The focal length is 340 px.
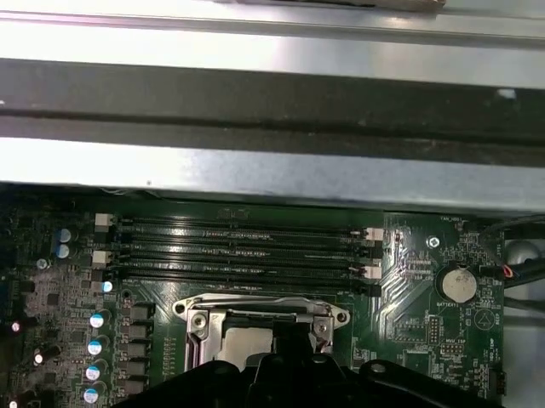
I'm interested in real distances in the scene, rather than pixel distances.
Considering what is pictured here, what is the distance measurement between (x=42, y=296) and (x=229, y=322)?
11.1 cm

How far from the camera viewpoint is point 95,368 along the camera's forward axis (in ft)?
0.606

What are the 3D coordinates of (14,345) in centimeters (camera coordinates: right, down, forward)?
(-14.6, 7.9, 19.0)

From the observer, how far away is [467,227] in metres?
0.199

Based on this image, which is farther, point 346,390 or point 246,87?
point 346,390

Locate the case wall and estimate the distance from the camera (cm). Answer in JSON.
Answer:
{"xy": [273, 170], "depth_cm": 5.0}

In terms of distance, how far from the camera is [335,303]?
7.72 inches

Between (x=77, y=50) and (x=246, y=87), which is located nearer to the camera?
(x=246, y=87)

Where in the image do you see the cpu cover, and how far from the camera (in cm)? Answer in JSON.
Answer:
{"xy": [255, 308], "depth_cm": 19.3}

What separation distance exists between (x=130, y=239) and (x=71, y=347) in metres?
0.072

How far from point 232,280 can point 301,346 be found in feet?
0.244

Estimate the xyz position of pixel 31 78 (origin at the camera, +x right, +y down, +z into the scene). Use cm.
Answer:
(-3.6, -1.9, 5.0)

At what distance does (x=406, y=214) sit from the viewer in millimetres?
196

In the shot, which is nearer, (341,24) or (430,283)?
(430,283)

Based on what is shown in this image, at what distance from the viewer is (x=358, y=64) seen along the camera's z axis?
0.230 m

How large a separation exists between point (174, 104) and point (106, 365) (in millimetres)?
195

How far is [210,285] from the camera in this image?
195 millimetres

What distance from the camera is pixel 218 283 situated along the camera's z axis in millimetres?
195

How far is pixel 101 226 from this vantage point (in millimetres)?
182
